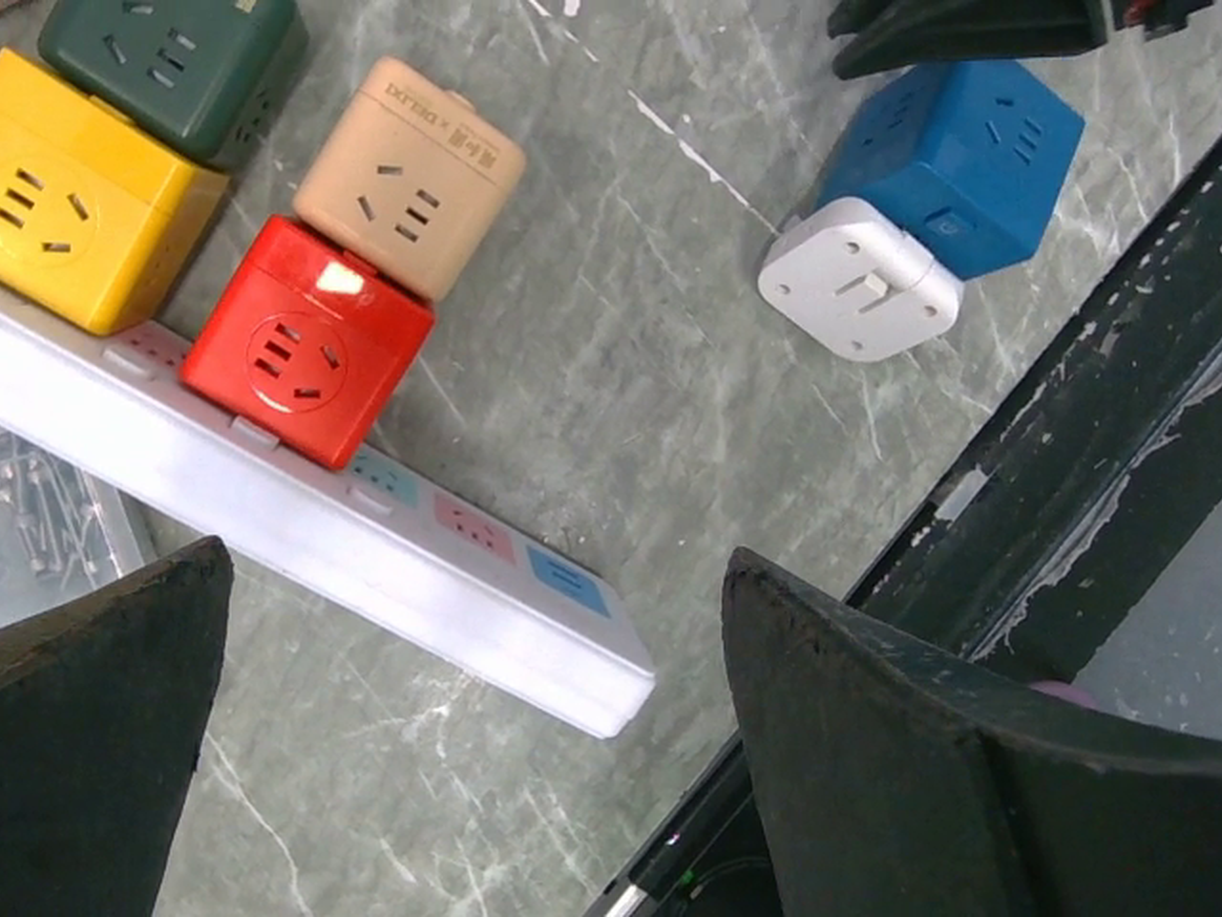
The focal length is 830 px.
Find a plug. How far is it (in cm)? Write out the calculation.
Position in the image: (413, 176)
Opposite edges: (362, 257), (463, 97)
Size in the image = √((463 − 362)² + (257 − 97)²) = 189 px
Real size ≈ 5.8 cm
Depth = focal length × real size / size in the image = 830 × 5.8 / 189 = 25.5 cm
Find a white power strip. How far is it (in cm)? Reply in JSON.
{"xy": [361, 530], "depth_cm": 25.3}
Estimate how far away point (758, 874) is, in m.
0.37
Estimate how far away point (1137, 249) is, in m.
0.38
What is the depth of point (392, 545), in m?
0.26
